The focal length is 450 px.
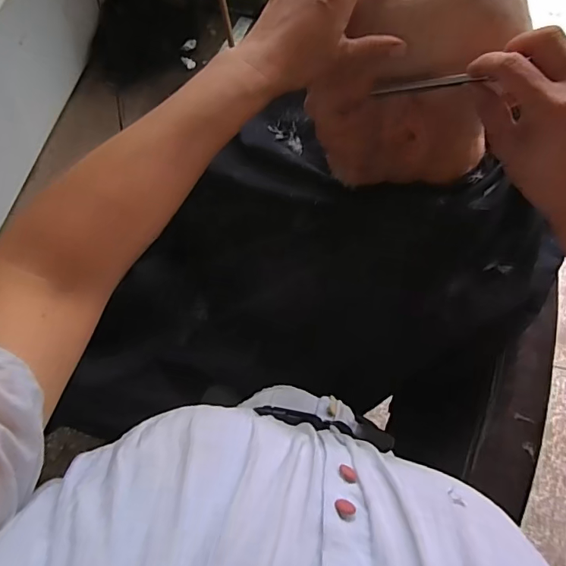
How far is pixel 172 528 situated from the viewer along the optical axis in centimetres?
19.8

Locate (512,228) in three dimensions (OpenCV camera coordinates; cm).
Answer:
(23.0, -5.8, 44.9)

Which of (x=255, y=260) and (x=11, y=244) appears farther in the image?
(x=255, y=260)

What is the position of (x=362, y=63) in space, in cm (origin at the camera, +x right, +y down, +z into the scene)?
(6.1, -17.2, 32.7)

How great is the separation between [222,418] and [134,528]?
7.9 centimetres

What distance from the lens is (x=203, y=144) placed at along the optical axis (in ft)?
0.964

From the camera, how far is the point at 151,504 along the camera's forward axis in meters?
0.207

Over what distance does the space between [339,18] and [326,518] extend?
311 mm

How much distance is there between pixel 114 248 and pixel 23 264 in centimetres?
5.1

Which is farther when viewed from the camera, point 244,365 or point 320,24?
point 244,365

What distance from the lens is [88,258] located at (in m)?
0.267

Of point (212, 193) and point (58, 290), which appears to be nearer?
point (58, 290)

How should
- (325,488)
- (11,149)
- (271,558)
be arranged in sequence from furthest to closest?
1. (11,149)
2. (325,488)
3. (271,558)

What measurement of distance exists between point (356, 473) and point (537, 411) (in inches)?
12.66

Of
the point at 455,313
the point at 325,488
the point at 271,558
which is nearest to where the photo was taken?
the point at 271,558

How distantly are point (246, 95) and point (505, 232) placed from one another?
303 millimetres

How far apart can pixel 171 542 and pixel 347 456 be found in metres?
0.123

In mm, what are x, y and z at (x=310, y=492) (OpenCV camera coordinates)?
(13, 103, 240)

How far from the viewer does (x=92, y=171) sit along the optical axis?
0.874ft

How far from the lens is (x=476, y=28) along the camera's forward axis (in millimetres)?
307

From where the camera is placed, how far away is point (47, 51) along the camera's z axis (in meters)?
1.357

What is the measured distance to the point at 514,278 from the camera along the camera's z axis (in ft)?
1.553

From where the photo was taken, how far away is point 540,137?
11.02 inches
